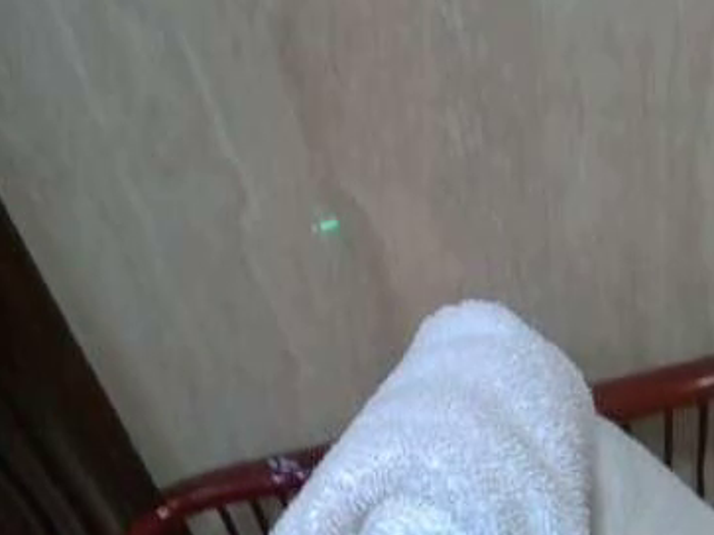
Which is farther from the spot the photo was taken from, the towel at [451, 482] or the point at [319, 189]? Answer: The point at [319, 189].
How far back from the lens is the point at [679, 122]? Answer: 25.7 cm.
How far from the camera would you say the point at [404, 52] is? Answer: 25.8 cm.
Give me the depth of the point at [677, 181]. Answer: 26.8 cm.
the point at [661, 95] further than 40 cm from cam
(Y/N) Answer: N.
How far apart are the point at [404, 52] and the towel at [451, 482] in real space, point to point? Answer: 15.0 cm.
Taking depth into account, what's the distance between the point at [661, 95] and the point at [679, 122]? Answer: 1.3 cm.
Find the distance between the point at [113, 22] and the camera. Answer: 26.6 cm.
